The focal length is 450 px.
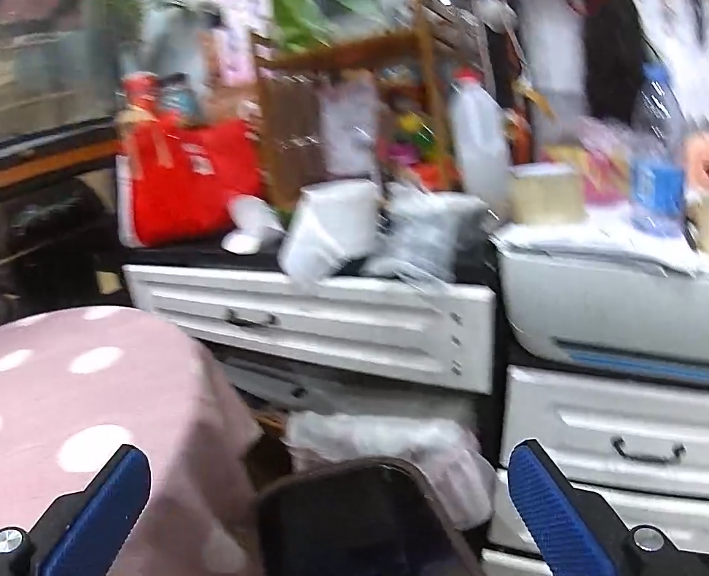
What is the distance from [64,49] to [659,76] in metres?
1.468

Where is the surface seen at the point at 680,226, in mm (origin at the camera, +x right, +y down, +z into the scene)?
(378, -78, 415)

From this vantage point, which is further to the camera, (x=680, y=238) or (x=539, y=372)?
(x=539, y=372)

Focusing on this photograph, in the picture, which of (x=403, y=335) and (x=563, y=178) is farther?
(x=403, y=335)

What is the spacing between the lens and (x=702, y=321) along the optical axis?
0.372m

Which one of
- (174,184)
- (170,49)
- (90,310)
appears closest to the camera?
(90,310)

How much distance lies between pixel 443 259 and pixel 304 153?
2.073ft

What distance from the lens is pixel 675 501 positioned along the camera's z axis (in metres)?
0.472

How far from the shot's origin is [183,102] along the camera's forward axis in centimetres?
103.8

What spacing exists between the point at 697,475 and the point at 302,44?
95.3 cm

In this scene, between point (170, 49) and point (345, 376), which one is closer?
point (345, 376)

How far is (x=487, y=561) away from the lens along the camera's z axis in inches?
25.51

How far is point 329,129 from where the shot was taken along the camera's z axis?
827 millimetres

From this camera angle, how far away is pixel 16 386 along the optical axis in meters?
0.440

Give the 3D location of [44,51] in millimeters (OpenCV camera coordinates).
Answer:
(-939, -761, 994)

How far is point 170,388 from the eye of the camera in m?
0.411

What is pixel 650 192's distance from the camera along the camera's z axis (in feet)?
1.356

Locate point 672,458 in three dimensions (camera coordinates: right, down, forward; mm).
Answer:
(435, 218, 460)

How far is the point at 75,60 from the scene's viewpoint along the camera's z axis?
1.047 metres

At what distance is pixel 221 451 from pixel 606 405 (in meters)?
0.465

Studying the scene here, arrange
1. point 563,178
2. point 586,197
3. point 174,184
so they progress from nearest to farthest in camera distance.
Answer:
point 563,178, point 586,197, point 174,184

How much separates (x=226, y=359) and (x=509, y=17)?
3.122 ft

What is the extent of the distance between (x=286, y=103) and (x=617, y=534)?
1020 millimetres
